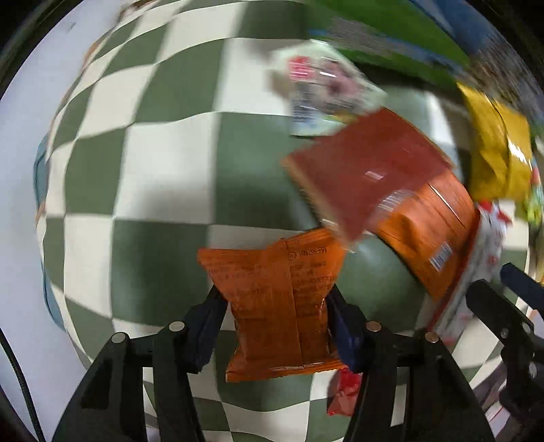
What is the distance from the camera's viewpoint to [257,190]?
0.109 metres

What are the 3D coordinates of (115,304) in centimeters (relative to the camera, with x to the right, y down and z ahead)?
(-12.0, 5.6, 11.6)

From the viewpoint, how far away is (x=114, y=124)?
0.110 metres

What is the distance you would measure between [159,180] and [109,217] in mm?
49

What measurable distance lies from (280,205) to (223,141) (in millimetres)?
48

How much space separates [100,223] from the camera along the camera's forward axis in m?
0.112

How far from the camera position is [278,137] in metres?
0.106

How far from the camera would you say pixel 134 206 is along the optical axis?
111mm

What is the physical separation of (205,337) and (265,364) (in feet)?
0.121

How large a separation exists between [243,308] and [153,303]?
0.069 m

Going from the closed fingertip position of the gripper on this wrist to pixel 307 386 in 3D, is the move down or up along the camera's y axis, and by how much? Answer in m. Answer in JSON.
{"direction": "down", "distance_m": 0.076}

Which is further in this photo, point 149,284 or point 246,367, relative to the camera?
point 149,284

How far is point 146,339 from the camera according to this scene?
7.0 cm

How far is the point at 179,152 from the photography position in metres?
0.108

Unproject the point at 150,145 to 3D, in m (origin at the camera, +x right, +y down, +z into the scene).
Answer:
(-0.080, -0.055, 0.109)

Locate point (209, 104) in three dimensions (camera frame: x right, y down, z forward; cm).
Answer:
(-3.9, -7.6, 10.5)

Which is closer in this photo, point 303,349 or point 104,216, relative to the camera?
point 303,349

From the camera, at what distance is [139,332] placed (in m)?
0.116

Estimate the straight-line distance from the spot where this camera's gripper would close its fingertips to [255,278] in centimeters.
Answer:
3.7

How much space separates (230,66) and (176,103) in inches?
1.64

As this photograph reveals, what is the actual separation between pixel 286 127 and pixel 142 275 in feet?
0.415

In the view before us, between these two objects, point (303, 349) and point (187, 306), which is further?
point (187, 306)

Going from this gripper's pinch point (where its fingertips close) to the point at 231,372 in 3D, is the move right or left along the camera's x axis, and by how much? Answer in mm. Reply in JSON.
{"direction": "left", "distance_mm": 23}

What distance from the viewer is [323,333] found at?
9.0cm

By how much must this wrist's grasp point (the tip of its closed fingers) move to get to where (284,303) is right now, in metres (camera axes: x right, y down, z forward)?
(0.005, 0.000, -0.036)
